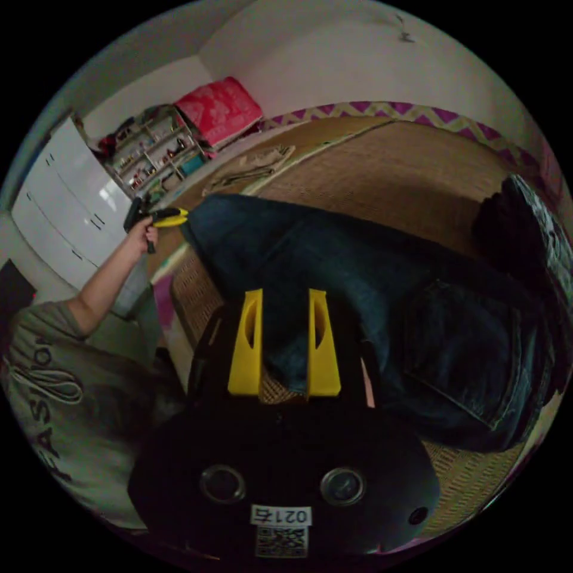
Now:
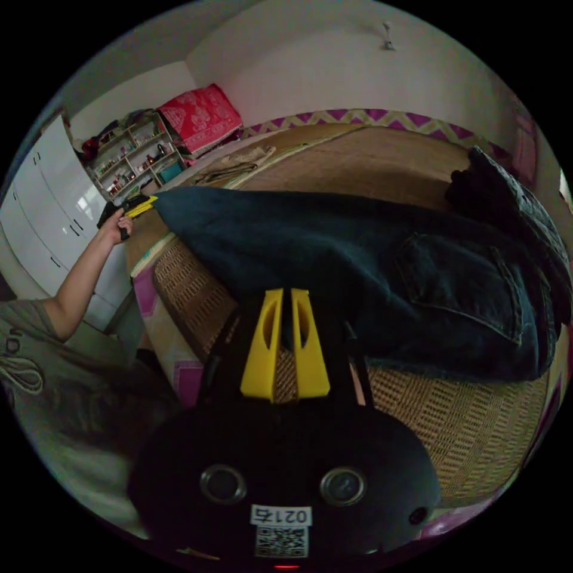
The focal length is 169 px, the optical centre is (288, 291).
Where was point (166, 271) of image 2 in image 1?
[183, 286]
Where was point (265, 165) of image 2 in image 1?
[283, 168]
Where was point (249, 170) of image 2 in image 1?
[266, 175]
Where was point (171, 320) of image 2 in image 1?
[187, 340]
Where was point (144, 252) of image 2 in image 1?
[163, 260]
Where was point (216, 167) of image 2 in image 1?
[233, 170]
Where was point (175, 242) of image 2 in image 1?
[192, 255]
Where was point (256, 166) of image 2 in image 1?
[273, 170]
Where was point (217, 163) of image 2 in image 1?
[234, 165]
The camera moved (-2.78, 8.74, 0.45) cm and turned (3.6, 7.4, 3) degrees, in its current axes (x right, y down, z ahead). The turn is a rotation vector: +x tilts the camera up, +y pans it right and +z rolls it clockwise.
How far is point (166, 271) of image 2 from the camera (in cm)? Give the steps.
In image 1: (183, 286)
Lens distortion: too large to triangulate
Estimated depth ≈ 39.9 cm
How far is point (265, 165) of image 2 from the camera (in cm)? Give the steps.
In image 1: (283, 168)
Lens distortion: too large to triangulate
Estimated depth ≈ 66.0 cm
